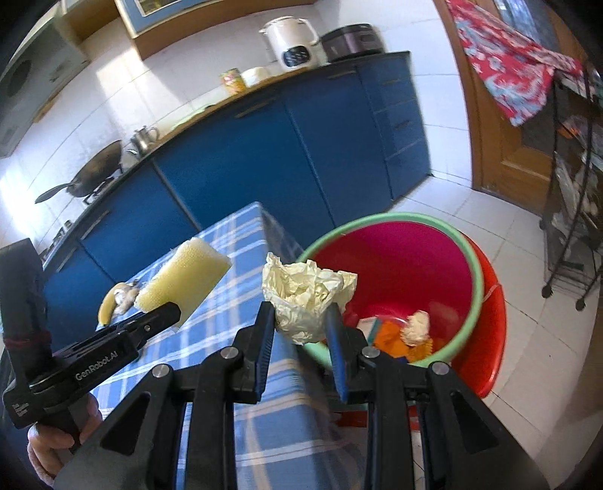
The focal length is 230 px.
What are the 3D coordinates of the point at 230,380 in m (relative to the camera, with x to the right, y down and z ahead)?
(-0.024, 0.045, 0.067)

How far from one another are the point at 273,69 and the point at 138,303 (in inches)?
53.10

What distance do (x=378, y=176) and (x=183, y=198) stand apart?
33.23 inches

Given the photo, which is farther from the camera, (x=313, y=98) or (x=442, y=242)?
(x=313, y=98)

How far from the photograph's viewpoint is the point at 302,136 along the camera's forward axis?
2.486 feet

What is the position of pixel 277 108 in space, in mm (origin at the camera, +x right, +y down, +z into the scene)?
(-74, -474, 672)

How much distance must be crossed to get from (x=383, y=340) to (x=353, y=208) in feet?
2.372

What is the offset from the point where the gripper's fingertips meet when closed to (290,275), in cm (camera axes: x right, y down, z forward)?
(-0.6, -2.3, -0.5)

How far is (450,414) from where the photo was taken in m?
0.043

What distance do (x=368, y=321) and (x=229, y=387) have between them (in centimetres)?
42.4

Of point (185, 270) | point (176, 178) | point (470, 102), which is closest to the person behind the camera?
point (185, 270)

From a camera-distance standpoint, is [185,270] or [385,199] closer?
[185,270]

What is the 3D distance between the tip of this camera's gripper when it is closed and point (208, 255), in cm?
10.2

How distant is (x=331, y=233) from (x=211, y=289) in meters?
0.210

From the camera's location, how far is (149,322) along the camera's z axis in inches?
5.54

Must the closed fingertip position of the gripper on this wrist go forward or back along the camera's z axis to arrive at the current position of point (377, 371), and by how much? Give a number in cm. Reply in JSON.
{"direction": "back", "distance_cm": 6.4}

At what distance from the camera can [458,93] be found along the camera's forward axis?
28.12 inches

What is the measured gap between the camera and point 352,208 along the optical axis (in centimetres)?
101.5

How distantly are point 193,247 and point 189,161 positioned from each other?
1.875ft

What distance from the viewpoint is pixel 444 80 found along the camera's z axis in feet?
2.375

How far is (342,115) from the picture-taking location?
79.0 centimetres

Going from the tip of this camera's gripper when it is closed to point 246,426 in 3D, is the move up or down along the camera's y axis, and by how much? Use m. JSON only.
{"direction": "down", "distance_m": 0.125}

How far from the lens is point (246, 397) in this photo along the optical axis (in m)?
0.065

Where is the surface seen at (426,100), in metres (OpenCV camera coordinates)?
(0.667, -0.784, 0.897)

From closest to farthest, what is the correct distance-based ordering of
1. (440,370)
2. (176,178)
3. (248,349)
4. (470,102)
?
(440,370) → (248,349) → (176,178) → (470,102)

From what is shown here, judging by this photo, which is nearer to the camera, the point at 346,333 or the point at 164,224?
the point at 346,333

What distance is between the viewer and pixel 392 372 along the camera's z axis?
0.211 ft
